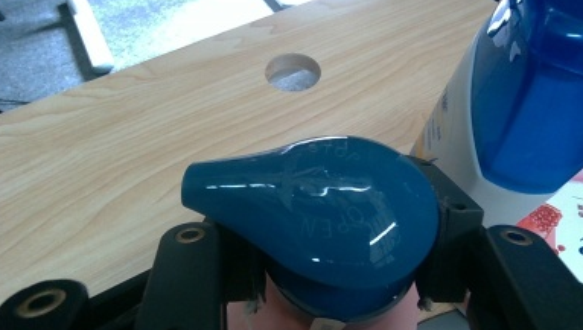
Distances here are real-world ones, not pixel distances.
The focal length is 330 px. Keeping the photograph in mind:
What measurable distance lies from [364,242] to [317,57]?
0.877 ft

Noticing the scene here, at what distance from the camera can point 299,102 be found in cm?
27.8

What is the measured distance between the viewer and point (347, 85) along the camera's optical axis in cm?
28.8

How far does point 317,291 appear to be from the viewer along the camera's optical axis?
0.245 feet

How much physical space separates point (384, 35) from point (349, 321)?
0.31 metres

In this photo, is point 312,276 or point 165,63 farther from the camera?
point 165,63

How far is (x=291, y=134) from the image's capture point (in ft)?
0.85

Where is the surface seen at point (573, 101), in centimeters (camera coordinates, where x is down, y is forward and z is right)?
(-1.3, 6.7, 5.9)

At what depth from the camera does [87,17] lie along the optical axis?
4.365 feet

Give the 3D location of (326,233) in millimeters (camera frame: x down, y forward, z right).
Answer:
(14, 69, 7)

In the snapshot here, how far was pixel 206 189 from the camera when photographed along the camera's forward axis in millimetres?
76

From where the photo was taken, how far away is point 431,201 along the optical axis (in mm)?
74

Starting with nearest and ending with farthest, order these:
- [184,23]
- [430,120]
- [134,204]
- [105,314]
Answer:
[105,314] < [430,120] < [134,204] < [184,23]

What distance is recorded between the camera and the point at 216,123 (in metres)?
0.27

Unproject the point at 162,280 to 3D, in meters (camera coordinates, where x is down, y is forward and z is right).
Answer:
(0.021, 0.061, -0.024)

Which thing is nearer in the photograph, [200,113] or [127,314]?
[127,314]

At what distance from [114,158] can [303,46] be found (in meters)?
0.19

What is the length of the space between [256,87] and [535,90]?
0.24 m

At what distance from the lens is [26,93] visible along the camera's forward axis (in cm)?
115.7

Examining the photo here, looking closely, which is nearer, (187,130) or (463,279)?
(463,279)

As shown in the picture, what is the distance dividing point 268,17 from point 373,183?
0.31m

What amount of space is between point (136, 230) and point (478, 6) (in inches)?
15.51

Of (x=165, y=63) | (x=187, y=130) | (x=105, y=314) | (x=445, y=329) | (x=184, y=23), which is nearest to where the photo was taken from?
(x=105, y=314)
